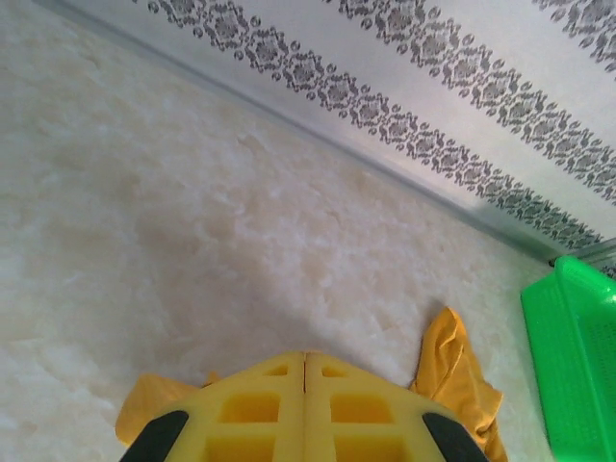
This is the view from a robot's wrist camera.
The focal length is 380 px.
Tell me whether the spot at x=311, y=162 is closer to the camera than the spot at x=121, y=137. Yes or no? no
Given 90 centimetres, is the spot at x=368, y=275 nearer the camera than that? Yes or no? yes
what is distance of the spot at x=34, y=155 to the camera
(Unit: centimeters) 37.5
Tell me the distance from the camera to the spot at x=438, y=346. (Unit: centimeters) 52.9
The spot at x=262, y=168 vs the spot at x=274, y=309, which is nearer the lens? spot at x=274, y=309
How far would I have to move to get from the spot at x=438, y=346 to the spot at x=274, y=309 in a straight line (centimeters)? 24.9
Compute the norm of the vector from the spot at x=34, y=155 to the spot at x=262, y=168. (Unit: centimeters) 25.9
